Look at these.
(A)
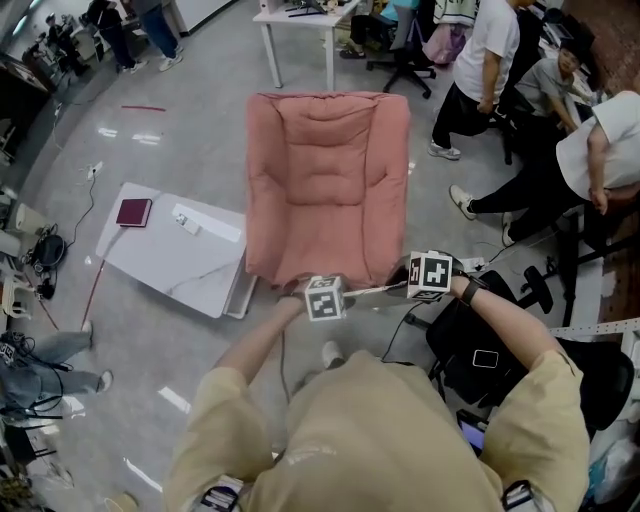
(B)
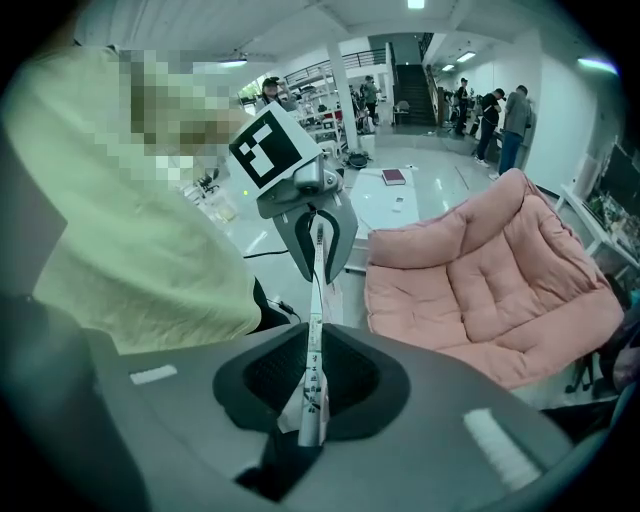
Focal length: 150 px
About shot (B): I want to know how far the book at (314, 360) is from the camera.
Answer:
9.5 centimeters
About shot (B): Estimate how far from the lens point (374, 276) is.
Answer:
65.6 centimeters
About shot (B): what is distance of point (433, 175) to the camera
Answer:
194.2 centimeters
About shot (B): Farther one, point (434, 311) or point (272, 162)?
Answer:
point (434, 311)
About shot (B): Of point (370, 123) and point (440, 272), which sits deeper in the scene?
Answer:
point (370, 123)
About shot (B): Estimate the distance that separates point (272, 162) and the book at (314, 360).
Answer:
17.3 centimeters
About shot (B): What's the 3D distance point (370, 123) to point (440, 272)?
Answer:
441.1 centimeters
